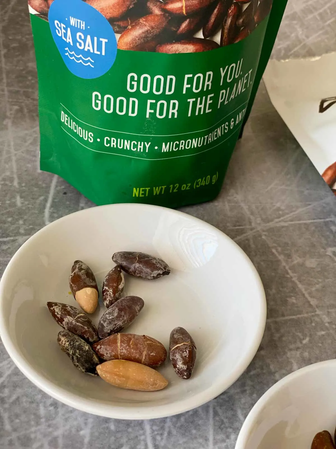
how far away is the brown nut with white speckles @ (x=132, y=349) from the camera in this shot
Use cm. Number only. Answer: 29.4
What does the brown nut with white speckles @ (x=132, y=349) measure across (cm)? Number only. Answer: 1.2
